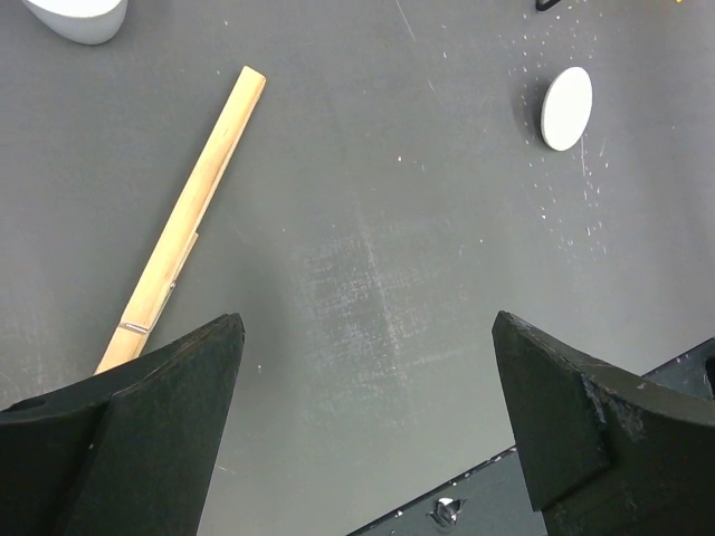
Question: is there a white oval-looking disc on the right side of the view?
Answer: yes, there's a flat white disc toward the upper right.

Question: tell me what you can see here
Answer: two dark gripper fingers reach in from the bottom corners over a scuffed, speckled grey surface. a long pale wooden piece that looks like a clothespin is on the left, and a flat white disc is toward the upper right. part of a white object is cut off at the top left, and a bit of something black shows at the top edge.

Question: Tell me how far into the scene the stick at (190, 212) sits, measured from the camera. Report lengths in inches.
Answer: About 7.9 inches.

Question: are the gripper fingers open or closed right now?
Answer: open, with a gap between them

